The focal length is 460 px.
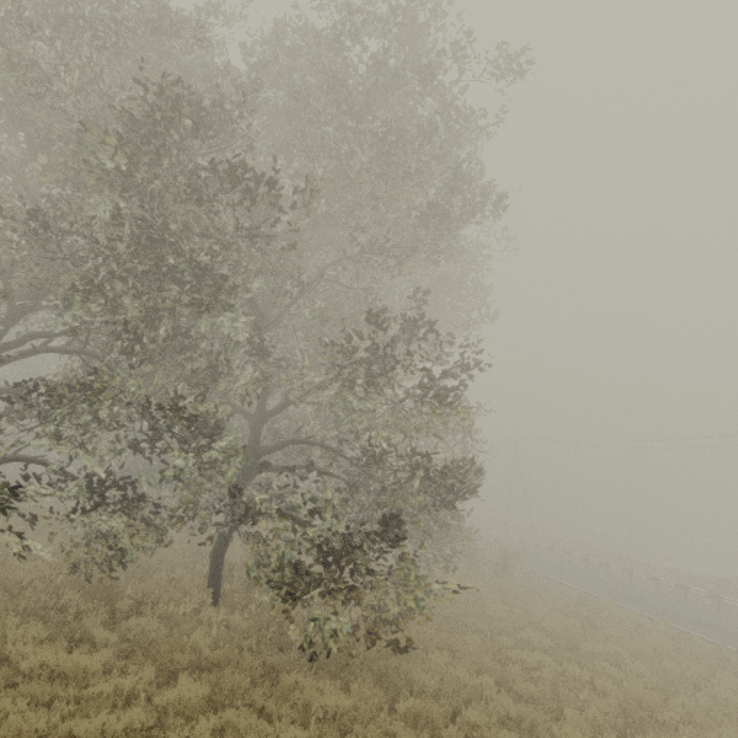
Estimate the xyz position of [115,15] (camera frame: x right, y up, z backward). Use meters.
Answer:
(-5.11, 7.08, -9.15)

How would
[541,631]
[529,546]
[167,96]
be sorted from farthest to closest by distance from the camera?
[529,546] → [541,631] → [167,96]

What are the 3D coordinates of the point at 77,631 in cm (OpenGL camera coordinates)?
(-573, -514, -864)

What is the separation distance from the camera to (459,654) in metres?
11.1

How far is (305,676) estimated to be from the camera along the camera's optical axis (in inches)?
337

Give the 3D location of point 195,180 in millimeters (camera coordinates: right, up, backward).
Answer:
(-3233, 3469, -8461)

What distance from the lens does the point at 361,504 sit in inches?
558

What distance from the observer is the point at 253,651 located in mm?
9038

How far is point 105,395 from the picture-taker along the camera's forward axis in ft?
24.7

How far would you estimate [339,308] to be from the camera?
640 inches

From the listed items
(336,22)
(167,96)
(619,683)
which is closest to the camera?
(167,96)

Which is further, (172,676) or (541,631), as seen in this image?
(541,631)

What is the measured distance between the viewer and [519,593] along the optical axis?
66.2ft

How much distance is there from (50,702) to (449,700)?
22.2 feet

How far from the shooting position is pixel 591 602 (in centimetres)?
2036

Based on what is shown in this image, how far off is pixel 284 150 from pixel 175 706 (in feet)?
45.3

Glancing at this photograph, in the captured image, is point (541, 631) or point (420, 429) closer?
point (420, 429)

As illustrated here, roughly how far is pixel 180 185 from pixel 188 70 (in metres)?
5.10

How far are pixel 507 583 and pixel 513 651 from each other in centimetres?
1202

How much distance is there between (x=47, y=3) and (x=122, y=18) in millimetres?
1444

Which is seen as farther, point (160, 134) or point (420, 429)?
point (420, 429)
